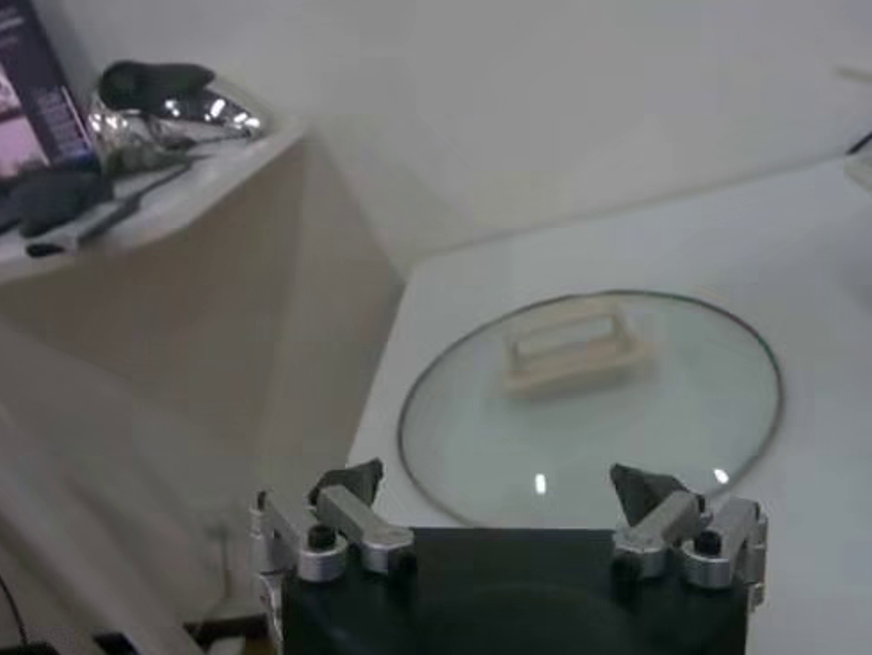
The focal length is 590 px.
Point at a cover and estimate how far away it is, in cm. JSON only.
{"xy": [588, 410], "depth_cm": 42.6}
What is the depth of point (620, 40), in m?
0.634
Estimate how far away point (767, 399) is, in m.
0.386
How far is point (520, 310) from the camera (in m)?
0.568
